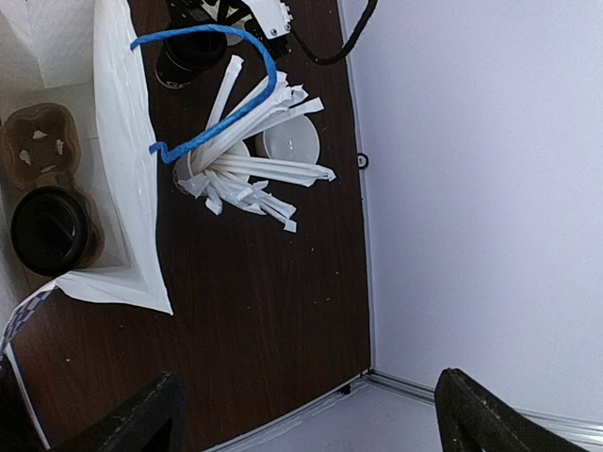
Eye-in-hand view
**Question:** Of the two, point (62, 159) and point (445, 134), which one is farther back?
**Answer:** Point (445, 134)

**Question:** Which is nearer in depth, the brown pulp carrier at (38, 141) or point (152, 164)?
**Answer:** Point (152, 164)

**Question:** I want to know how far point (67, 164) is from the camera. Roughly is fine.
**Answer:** About 32cm

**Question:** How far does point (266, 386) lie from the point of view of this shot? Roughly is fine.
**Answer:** About 54cm

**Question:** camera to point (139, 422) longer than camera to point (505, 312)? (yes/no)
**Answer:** No

